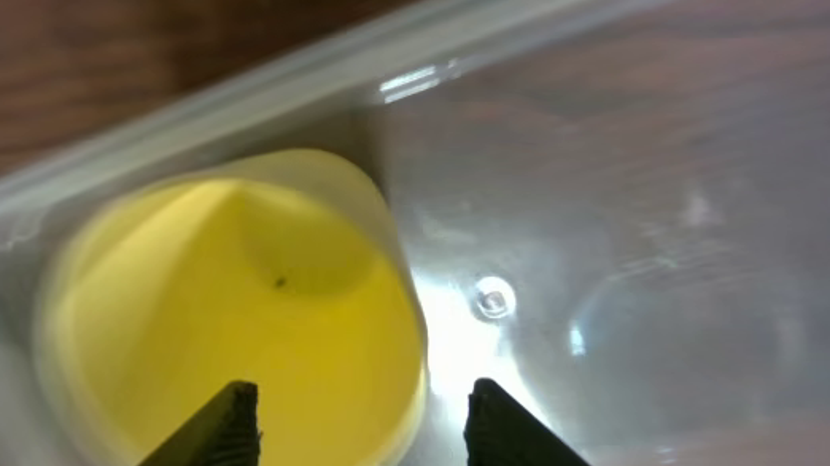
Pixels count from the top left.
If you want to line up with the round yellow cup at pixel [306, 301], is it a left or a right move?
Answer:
left
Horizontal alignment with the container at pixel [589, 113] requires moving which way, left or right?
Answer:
right
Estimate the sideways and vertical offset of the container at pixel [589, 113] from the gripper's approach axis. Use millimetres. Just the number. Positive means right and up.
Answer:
[76, 32]
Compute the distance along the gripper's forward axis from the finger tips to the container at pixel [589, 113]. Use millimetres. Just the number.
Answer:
91
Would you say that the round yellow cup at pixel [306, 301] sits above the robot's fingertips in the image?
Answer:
yes
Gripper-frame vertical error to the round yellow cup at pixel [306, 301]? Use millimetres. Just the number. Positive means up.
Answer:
-27
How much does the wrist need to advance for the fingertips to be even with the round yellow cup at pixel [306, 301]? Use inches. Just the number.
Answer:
2.9
